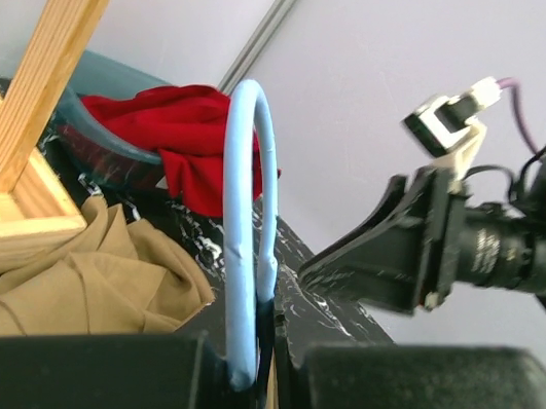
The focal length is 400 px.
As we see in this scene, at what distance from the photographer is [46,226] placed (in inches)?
13.54

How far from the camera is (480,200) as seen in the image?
0.693 meters

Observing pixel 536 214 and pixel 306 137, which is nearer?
pixel 536 214

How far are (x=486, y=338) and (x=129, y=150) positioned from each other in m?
0.672

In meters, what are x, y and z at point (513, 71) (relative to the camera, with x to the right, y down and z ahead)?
(0.396, -0.219, 0.663)

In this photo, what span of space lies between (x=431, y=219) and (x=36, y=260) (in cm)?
32.1

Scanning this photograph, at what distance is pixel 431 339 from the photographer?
29.39 inches

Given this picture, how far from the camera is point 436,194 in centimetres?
25.5

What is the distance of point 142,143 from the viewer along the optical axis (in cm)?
49.4

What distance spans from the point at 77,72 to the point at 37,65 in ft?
0.997

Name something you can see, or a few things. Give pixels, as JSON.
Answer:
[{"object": "blue wire hanger", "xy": [247, 231]}]

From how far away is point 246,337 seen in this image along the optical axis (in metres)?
0.068

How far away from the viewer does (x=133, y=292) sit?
0.385m

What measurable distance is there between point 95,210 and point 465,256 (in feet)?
1.104

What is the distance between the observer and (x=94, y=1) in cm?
32.0

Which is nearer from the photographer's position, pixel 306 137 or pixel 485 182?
pixel 485 182

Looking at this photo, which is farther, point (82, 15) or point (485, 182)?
point (485, 182)

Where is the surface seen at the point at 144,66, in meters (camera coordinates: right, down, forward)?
(-0.231, -0.248, 0.730)
